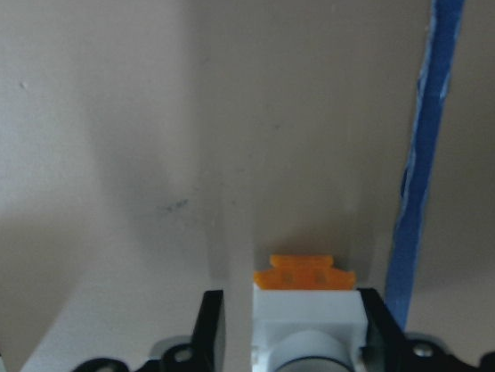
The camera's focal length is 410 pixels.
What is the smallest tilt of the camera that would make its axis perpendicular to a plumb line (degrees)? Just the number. 62
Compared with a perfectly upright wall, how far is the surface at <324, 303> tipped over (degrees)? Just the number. 2
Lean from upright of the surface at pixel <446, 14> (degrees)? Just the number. 90
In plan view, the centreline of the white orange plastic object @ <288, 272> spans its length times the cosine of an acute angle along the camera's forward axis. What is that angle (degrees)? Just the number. 78
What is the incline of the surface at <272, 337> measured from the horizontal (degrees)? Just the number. 11
